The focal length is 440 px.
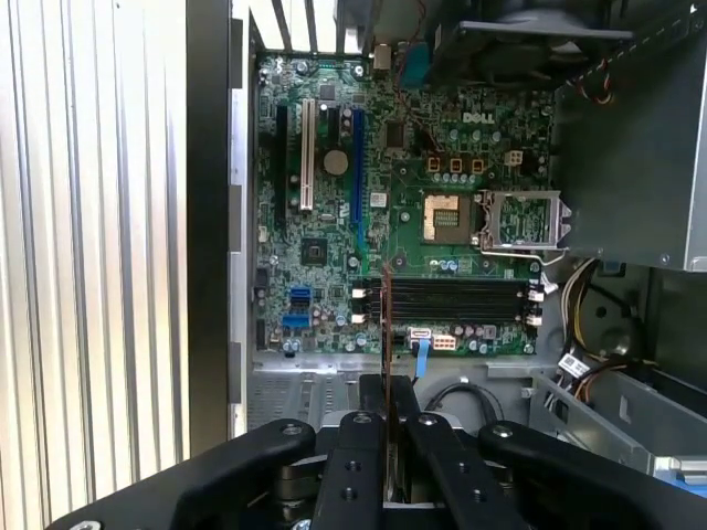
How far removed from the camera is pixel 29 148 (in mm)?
353

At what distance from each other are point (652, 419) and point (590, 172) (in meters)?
0.183

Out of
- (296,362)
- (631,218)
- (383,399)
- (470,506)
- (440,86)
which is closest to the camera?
(470,506)

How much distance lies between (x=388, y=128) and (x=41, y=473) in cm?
43.1

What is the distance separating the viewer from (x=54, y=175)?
14.04 inches

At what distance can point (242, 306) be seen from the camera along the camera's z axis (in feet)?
0.711

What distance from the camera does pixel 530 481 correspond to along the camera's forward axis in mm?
99

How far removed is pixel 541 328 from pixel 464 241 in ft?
0.366

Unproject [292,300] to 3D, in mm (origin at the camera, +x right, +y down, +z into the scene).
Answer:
(-52, 25, 363)

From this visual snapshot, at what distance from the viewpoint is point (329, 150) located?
35.6 centimetres

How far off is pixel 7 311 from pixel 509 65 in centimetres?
44.6

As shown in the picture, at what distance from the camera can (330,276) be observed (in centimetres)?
37.0

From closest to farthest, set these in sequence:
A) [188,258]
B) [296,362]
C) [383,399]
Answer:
[383,399] < [188,258] < [296,362]

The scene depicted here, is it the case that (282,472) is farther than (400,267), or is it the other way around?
(400,267)

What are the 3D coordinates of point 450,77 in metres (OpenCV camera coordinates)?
(0.066, -0.132, 0.298)

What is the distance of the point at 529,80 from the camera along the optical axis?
29.6cm

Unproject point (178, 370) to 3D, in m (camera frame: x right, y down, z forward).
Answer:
(-0.155, 0.088, 0.383)

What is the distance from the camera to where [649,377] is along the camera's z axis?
12.86 inches

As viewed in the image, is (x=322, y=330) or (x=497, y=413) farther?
(x=497, y=413)

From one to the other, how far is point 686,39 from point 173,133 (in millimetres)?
352

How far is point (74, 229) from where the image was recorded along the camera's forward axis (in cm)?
36.5

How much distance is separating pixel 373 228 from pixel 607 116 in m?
0.189

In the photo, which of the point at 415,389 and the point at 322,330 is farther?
the point at 415,389
